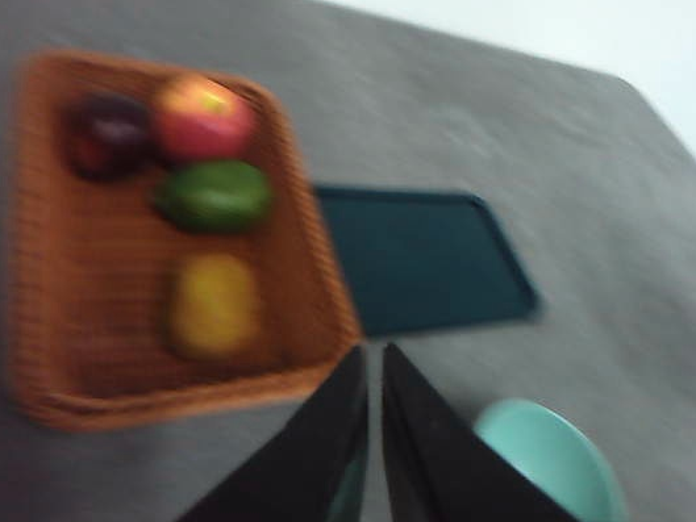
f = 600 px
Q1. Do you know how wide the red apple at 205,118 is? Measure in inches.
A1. I'd say 2.9 inches.

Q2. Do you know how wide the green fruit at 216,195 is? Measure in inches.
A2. I'd say 2.0 inches.

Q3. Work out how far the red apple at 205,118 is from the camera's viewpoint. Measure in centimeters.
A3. Roughly 44.5 centimeters from the viewpoint.

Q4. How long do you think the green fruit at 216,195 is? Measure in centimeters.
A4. close to 8.2 centimeters

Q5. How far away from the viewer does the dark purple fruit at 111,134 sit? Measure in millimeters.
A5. Its depth is about 413 millimeters.

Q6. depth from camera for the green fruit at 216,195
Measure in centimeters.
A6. The green fruit at 216,195 sits about 42.8 centimeters away.

